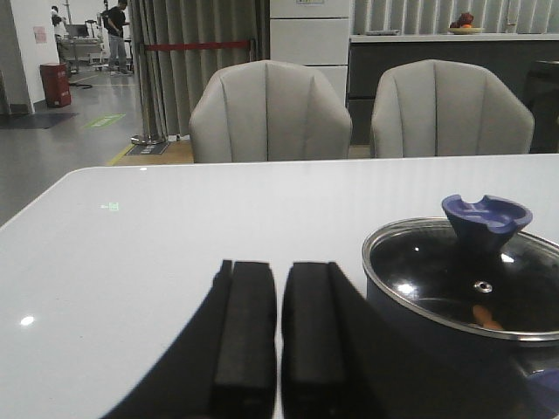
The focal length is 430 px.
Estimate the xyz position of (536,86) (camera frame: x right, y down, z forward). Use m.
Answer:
(1.265, -0.510, 2.133)

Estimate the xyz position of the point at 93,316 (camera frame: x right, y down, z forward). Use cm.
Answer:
(-18.4, 12.4, 42.4)

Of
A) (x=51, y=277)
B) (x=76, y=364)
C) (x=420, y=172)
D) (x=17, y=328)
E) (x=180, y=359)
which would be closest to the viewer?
(x=180, y=359)

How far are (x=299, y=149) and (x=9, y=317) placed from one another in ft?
3.298

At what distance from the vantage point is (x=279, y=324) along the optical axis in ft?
1.293

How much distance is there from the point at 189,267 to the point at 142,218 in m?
0.170

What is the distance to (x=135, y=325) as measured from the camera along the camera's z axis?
1.348 ft

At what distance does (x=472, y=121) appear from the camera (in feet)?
4.349

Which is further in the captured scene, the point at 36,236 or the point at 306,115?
the point at 306,115

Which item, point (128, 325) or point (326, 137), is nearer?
point (128, 325)

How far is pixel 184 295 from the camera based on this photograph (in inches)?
17.95

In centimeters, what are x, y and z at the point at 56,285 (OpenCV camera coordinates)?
(-24.8, 10.5, 47.8)

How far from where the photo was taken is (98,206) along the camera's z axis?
0.684m

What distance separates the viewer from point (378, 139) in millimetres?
1240

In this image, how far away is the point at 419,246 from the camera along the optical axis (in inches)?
15.71

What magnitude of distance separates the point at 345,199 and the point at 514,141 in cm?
82.2

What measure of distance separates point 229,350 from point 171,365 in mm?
12

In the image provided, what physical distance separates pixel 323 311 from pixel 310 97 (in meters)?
1.257

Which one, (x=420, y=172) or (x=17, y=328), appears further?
(x=420, y=172)

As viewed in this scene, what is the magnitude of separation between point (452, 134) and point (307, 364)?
4.553 ft

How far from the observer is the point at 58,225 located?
62.0 centimetres

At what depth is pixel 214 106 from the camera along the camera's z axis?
4.137ft

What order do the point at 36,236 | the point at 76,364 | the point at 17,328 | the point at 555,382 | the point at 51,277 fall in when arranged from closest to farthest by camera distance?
the point at 555,382 < the point at 76,364 < the point at 17,328 < the point at 51,277 < the point at 36,236
